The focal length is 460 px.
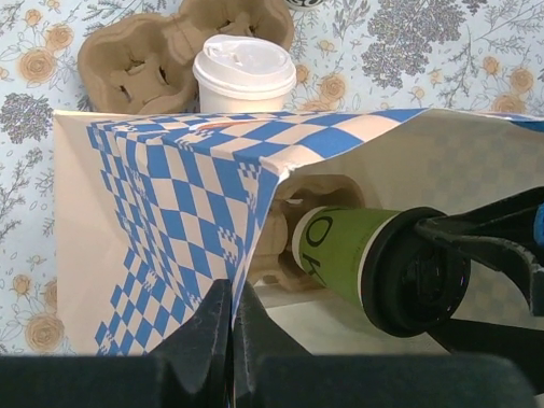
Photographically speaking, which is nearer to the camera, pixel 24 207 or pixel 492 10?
pixel 24 207

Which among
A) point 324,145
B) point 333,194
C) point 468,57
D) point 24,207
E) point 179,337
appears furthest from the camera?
point 468,57

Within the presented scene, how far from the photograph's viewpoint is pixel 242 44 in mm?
401

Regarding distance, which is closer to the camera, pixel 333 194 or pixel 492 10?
pixel 333 194

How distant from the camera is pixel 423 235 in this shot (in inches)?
11.63

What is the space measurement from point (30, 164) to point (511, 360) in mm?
468

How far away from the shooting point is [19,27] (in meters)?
0.504

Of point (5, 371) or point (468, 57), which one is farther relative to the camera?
point (468, 57)

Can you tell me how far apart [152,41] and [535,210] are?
1.271ft

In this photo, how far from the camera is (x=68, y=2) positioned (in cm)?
51.5

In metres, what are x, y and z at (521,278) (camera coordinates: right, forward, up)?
(0.110, 0.209, -0.033)

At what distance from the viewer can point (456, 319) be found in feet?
1.044

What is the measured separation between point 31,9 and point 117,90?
15.2 cm

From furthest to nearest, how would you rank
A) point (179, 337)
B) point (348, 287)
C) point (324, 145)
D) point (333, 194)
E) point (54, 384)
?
point (333, 194) > point (348, 287) > point (324, 145) > point (179, 337) > point (54, 384)

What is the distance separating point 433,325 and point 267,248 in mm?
141

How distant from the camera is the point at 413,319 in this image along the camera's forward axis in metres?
0.303

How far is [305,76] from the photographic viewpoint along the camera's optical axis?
1.738 feet

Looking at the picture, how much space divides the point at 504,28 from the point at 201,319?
0.591 meters

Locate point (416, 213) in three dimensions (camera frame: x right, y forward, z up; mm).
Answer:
(93, 306, -7)

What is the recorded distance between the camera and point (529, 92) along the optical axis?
55.5 centimetres

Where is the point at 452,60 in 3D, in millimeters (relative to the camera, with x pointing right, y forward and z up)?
(207, 552, 164)

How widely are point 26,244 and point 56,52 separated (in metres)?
0.215

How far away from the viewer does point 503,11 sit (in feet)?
1.869
